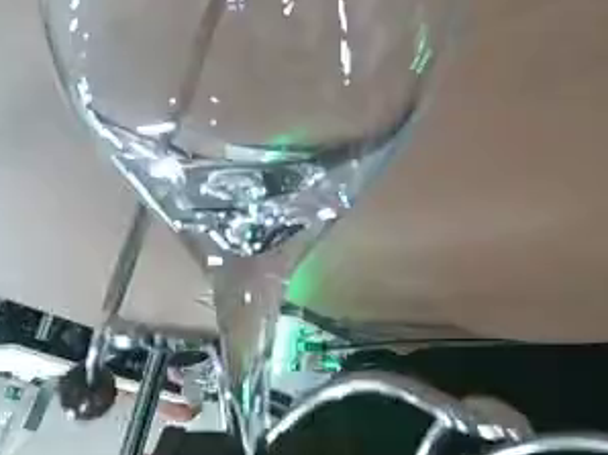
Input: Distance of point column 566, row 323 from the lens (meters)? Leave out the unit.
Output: 0.92
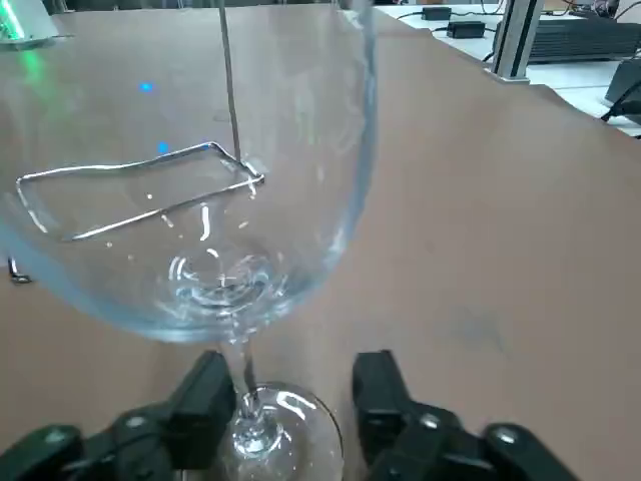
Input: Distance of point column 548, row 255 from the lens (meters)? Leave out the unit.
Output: 0.27
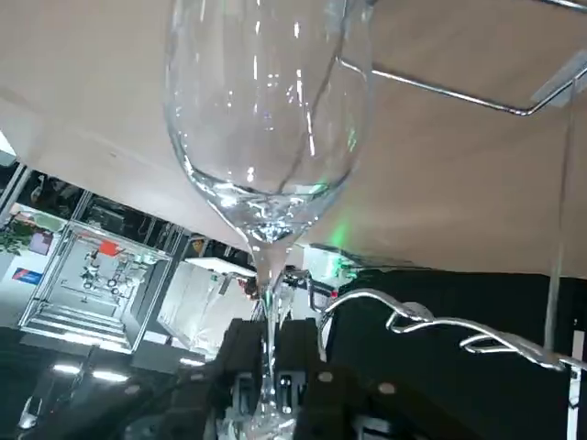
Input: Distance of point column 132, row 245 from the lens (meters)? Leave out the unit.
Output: 4.62
